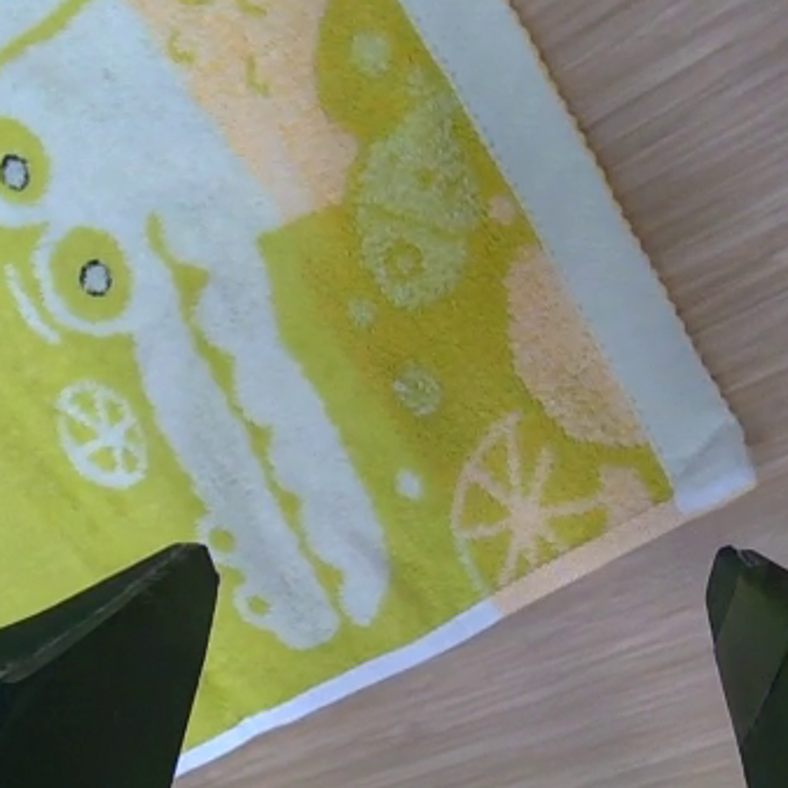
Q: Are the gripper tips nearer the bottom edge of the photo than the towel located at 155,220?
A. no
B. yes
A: B.
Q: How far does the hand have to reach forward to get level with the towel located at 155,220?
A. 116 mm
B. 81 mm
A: A.
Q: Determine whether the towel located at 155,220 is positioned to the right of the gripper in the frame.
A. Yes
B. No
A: B.
